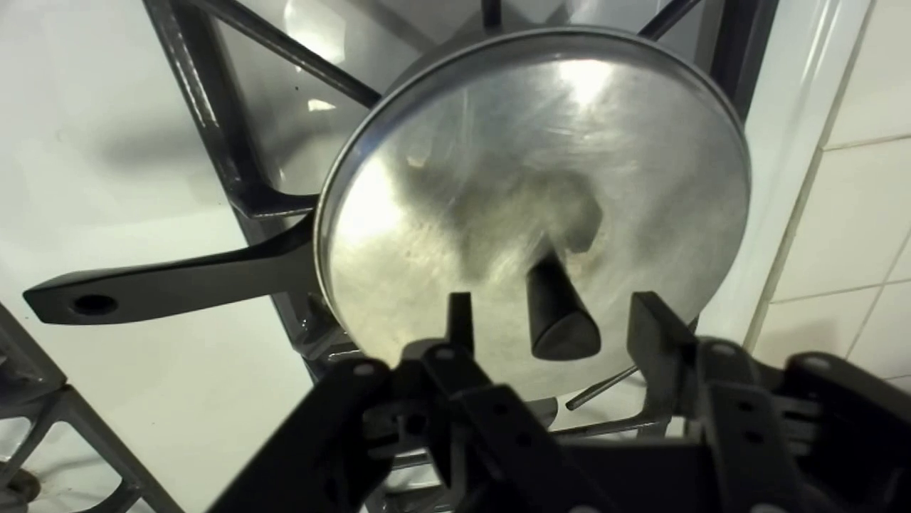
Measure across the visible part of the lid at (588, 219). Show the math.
True size ≈ 14.8 cm
Endpoints: (340, 154), (733, 258)
Apparent size = √((733 − 340)² + (258 − 154)²) = 407 px
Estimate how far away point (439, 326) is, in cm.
19.8
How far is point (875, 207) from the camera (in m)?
0.314
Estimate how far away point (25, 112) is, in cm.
22.7
